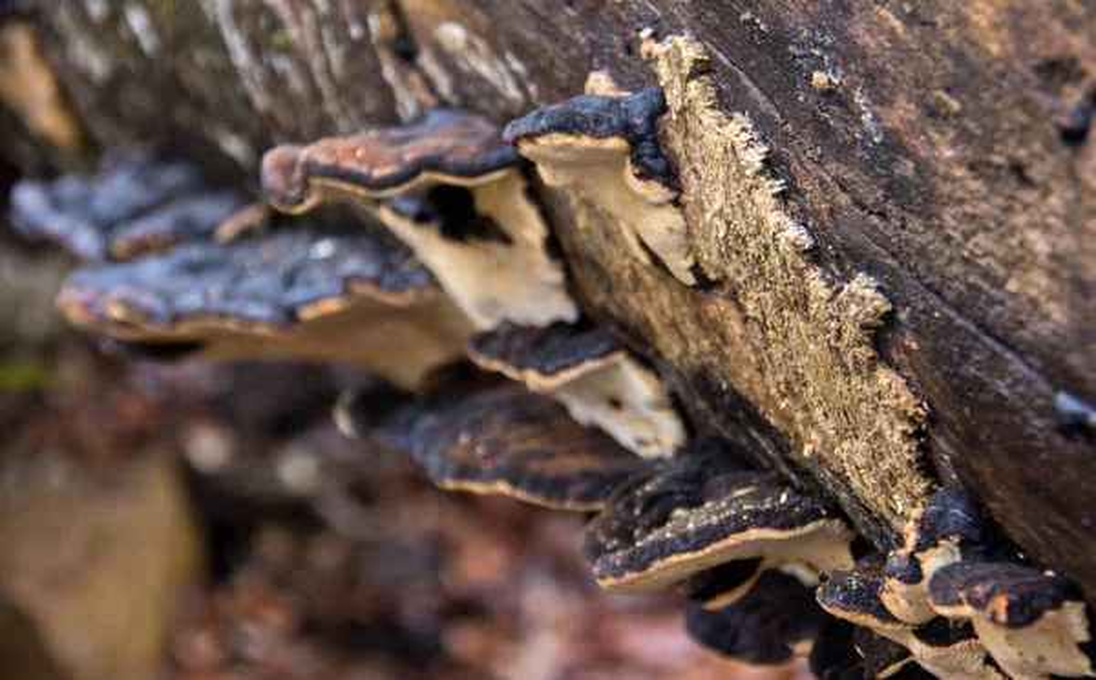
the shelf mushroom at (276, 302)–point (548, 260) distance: 74 mm
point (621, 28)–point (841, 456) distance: 94 mm
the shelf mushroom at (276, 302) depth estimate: 443 mm
